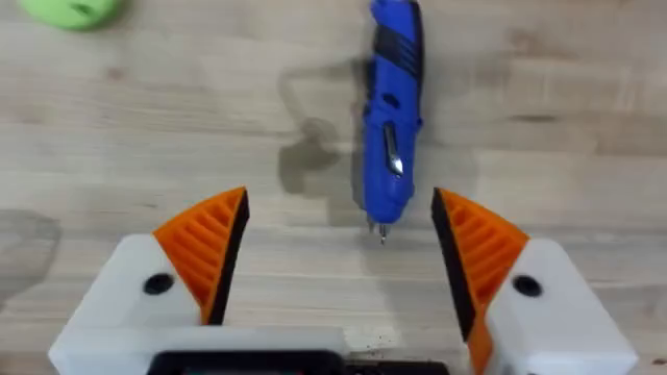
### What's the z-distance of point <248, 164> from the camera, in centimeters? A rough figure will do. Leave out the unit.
38

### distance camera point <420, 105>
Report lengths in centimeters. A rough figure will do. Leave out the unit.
37

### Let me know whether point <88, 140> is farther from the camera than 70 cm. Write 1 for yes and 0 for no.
0

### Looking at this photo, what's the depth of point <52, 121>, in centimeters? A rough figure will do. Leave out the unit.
36

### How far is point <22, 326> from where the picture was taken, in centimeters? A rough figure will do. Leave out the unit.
40

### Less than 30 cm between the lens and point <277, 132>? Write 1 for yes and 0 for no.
0

